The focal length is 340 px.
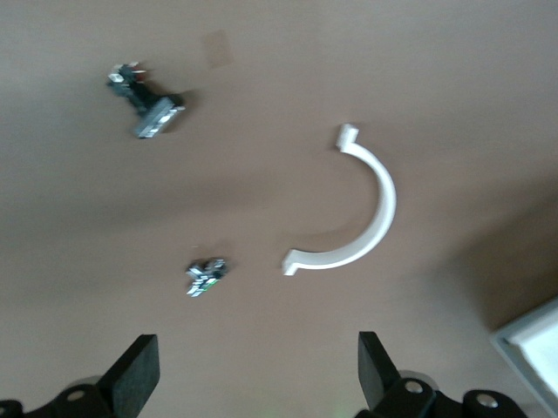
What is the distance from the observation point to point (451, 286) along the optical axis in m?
0.473

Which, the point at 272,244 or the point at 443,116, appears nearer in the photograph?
the point at 443,116

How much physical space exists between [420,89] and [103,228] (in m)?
0.381

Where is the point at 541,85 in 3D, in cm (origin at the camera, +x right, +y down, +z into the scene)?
(27.2, -13.3, 35.0)

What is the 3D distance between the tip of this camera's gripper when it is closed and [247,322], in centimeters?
32.9

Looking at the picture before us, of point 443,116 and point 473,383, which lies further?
point 473,383

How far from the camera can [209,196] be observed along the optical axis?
38.2 centimetres

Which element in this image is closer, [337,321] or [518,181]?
[518,181]

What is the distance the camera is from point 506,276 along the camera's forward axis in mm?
473

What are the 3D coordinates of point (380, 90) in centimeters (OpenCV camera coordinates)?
(10.0, -12.4, 34.1)

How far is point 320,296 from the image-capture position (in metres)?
0.465

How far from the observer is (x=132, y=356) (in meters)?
0.128

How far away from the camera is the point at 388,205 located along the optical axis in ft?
1.269

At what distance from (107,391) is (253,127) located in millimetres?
281

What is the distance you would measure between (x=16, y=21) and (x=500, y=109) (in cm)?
47.1

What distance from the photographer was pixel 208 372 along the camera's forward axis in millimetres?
521

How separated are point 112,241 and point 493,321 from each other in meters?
0.557

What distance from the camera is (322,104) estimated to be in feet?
1.127

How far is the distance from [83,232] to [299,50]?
1.029 feet

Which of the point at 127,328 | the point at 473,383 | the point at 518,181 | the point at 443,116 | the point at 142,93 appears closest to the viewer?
the point at 142,93

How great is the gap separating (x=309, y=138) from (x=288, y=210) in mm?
88

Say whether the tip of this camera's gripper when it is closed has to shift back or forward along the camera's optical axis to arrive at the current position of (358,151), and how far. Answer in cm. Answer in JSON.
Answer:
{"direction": "forward", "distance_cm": 19.0}

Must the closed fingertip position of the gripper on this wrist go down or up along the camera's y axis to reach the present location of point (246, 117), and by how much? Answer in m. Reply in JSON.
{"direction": "up", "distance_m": 0.159}

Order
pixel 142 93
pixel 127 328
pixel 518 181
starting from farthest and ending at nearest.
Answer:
1. pixel 127 328
2. pixel 518 181
3. pixel 142 93

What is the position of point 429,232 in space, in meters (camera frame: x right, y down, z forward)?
(0.187, 0.026, 0.428)

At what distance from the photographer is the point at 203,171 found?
1.207 feet

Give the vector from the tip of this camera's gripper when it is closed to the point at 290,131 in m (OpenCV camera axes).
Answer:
(0.020, -0.147, 0.190)
